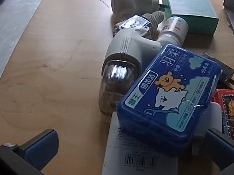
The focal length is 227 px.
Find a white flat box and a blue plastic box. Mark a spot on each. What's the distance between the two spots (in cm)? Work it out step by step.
White flat box: at (139, 169), depth ≈ 16.5 cm
Blue plastic box: at (171, 100), depth ≈ 16.7 cm
Gap in the image plane ≈ 5.9 cm
Depth gap = 16.7 - 16.5 = 0.2 cm
Total distance = √(gap in the image plane² + depth gap²) = √(5.9² + 0.2²) = 5.9 cm
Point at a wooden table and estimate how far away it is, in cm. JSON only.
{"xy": [48, 66], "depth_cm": 26.5}
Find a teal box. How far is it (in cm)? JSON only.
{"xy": [189, 7], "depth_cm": 31.0}
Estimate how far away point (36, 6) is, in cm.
103.6
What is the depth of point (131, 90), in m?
0.17
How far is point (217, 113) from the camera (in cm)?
20.1
